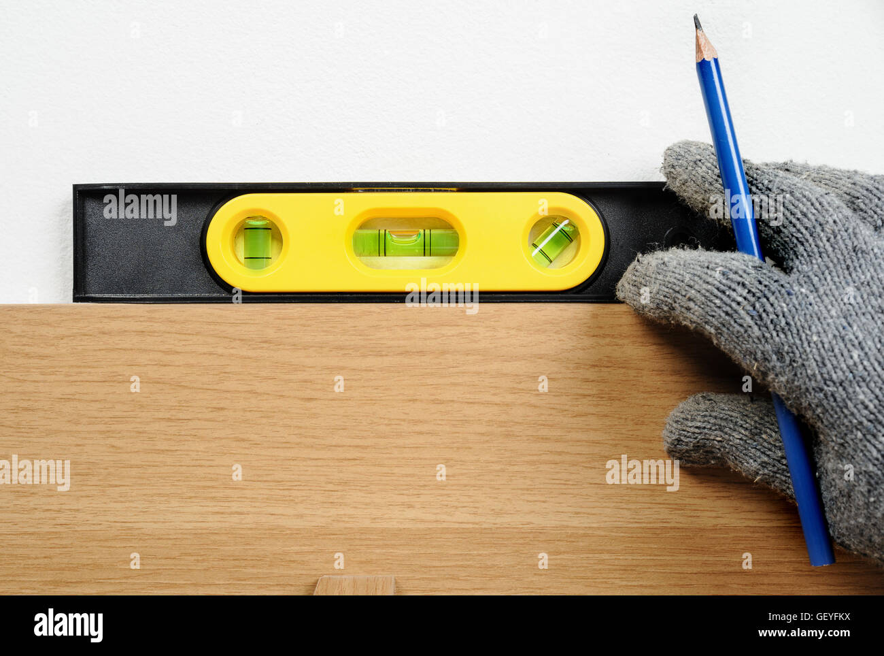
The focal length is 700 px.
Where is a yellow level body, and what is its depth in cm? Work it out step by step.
Location: (349, 212)
Edge pixels: (208, 241), (604, 241)
Apparent span = 604 - 208 = 396 px
Physical span ≈ 13.7 cm
Depth = focal length * physical span / apparent span = 700 * 13.7 / 396 = 24.2 cm
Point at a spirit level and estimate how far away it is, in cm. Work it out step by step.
Location: (370, 241)
Edge pixels: (78, 245), (715, 232)
Apparent span = sqrt((715 - 78)^2 + (245 - 232)^2) = 637 px
Physical span ≈ 22.2 cm
Depth = focal length * physical span / apparent span = 700 * 22.2 / 637 = 24.4 cm
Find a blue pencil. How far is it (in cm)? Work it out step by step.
Location: (751, 244)
Edge pixels: (694, 14), (822, 562)
Apparent span = sqrt((822 - 694)^2 + (562 - 14)^2) = 563 px
Physical span ≈ 17.3 cm
Depth = focal length * physical span / apparent span = 700 * 17.3 / 563 = 21.5 cm
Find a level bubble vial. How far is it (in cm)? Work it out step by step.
Location: (553, 241)
Edge pixels: (538, 265), (570, 219)
Apparent span = sqrt((570 - 538)^2 + (265 - 219)^2) = 56 px
Physical span ≈ 2.0 cm
Depth = focal length * physical span / apparent span = 700 * 2.0 / 56 = 25.0 cm
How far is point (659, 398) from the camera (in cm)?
22.2
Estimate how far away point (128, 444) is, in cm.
22.0
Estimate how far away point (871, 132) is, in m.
0.263
